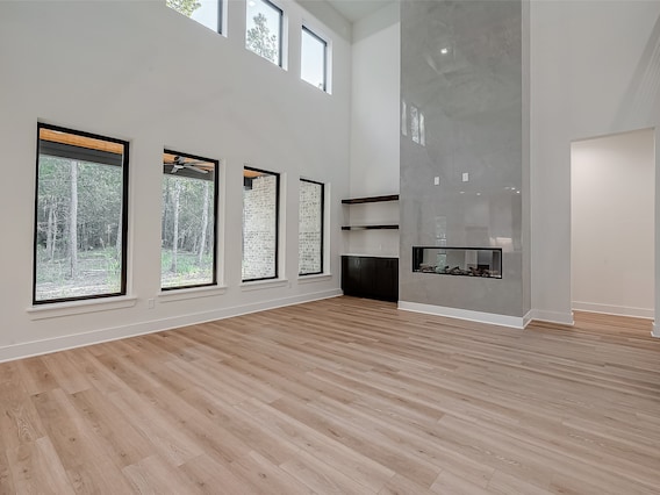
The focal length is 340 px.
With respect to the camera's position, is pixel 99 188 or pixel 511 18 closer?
pixel 99 188

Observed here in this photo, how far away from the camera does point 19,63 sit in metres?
3.24

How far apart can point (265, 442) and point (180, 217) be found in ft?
11.6

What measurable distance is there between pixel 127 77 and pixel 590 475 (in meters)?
5.30

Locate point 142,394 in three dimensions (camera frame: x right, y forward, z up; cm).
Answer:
(-136, 245, -106)

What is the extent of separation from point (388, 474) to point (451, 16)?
6.03 metres

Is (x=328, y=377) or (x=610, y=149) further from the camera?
(x=610, y=149)

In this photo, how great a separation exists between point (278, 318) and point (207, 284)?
115 centimetres

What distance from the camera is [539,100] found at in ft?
16.2

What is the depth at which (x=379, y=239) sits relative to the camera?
22.4 feet

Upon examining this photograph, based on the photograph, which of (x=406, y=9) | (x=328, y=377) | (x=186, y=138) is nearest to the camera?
(x=328, y=377)

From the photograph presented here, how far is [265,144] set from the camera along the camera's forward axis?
18.0 ft

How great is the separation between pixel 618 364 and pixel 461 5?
5.15 metres

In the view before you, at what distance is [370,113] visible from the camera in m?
6.99

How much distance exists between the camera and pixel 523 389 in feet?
8.34

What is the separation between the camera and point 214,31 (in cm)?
486

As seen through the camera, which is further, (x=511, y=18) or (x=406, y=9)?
(x=406, y=9)

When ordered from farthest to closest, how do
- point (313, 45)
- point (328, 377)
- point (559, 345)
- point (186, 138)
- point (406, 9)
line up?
point (313, 45) > point (406, 9) > point (186, 138) > point (559, 345) > point (328, 377)

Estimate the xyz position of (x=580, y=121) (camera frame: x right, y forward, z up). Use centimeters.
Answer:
(348, 461, 175)

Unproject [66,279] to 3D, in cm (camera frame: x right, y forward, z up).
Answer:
(-284, 367, -35)

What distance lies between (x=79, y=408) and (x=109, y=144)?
2.97m

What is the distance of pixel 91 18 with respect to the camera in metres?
3.69

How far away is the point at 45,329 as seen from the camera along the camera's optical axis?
3.41m
